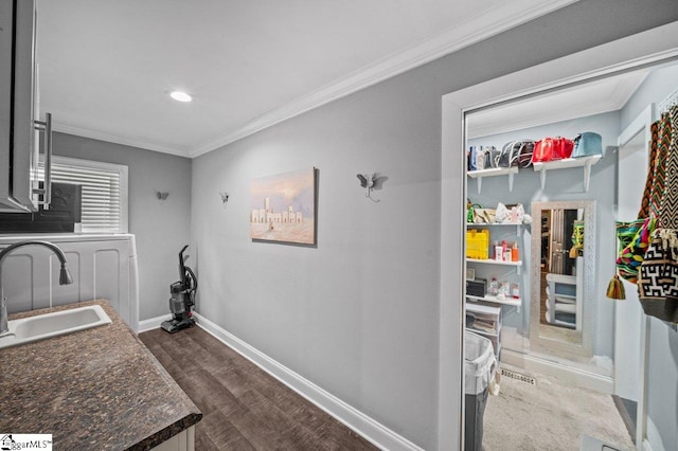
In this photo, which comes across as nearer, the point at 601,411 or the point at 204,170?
the point at 601,411

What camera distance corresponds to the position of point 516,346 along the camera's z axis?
2.80 metres

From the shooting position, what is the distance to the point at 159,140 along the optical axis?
131 inches

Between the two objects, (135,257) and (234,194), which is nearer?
(135,257)

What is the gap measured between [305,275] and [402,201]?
3.49 feet

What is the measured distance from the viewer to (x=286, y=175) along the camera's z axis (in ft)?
7.70

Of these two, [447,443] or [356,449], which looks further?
[356,449]

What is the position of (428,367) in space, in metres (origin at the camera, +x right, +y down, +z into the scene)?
(0.51, 0.82, 1.50)

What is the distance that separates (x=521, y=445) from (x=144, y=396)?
7.56 ft

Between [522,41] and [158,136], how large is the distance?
3610mm

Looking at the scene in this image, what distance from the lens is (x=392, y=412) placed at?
1.66 metres

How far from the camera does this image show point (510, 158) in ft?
8.70

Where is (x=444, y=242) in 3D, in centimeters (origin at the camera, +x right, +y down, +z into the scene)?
(58, 10, 143)

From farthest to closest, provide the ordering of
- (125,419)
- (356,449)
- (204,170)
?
(204,170), (356,449), (125,419)

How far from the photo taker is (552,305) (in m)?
2.66

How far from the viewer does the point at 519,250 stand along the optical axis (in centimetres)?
280

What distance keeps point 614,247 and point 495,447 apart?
1.94 meters

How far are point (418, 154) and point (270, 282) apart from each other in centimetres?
181

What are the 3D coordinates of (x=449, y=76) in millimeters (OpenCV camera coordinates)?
(608, -817, 1441)

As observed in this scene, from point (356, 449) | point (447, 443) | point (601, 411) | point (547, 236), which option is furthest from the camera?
point (547, 236)

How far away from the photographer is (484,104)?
52.2 inches

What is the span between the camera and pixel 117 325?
1492 millimetres

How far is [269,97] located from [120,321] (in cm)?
190
